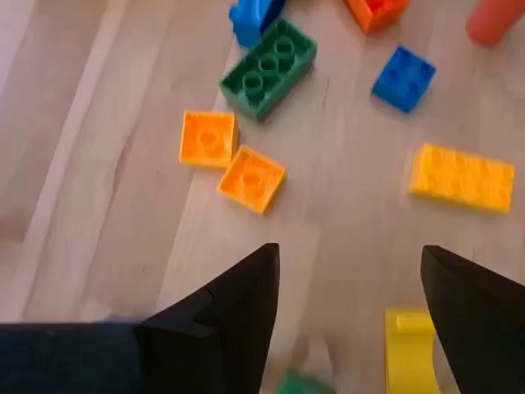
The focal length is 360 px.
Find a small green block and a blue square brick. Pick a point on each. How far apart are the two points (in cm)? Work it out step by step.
Small green block: pixel (257, 83), depth ≈ 23.5 cm
Blue square brick: pixel (400, 87), depth ≈ 23.5 cm
Gap across the image ≈ 9.5 cm
Depth gap = 23.5 - 23.5 = 0.0 cm
Distance = √(gap across the image² + depth gap²) = √(9.5² + 0.0²) = 9.5 cm
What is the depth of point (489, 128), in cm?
25.6
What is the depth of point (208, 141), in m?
0.23
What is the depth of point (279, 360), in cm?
22.8
